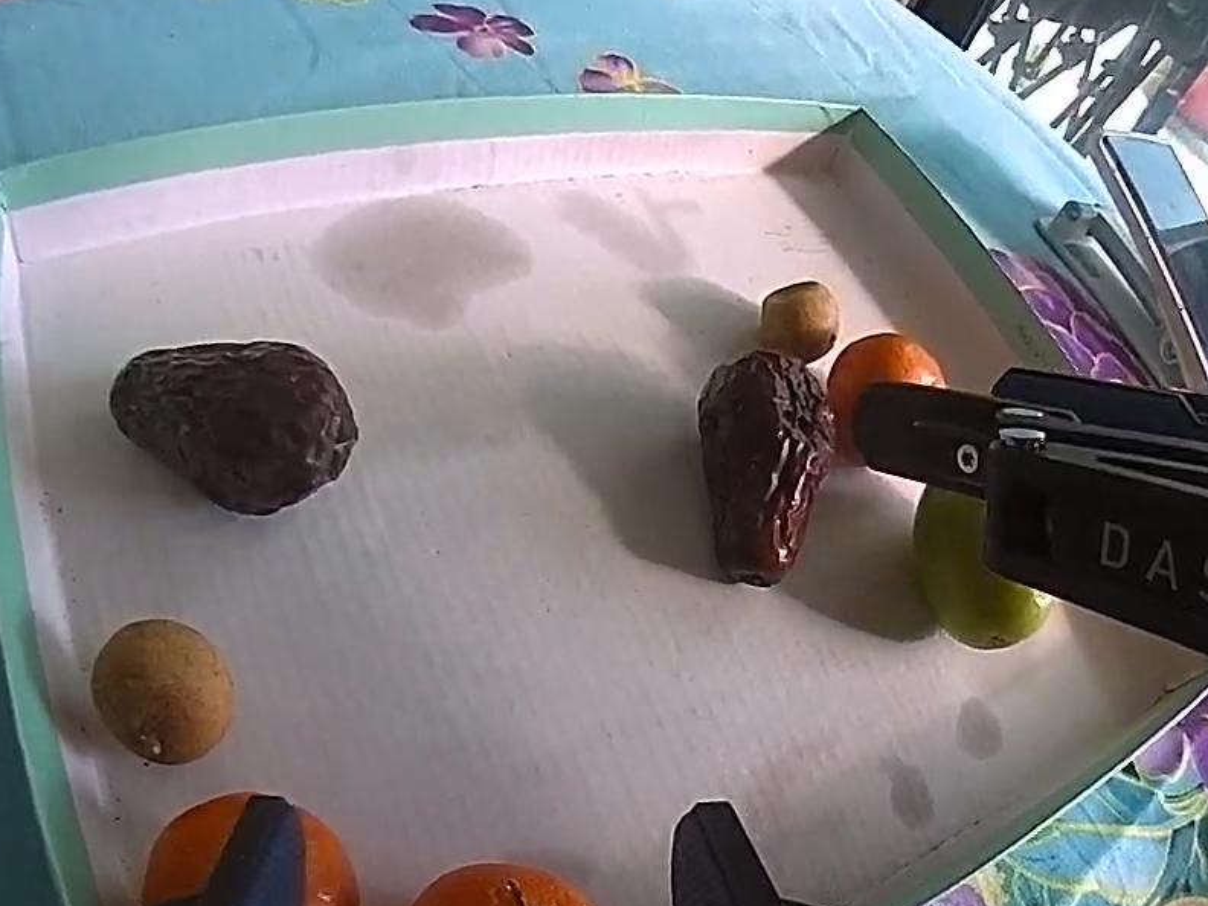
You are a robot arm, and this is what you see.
If the wrinkled dark red date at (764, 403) stays put, which way does the green fruit at (984, 609) go to reach it, right or left?
Answer: Left
If the robot picked up the wrinkled dark red date and carried it over to the green fruit at (984, 609), would it move up or down in the image?
Answer: Down
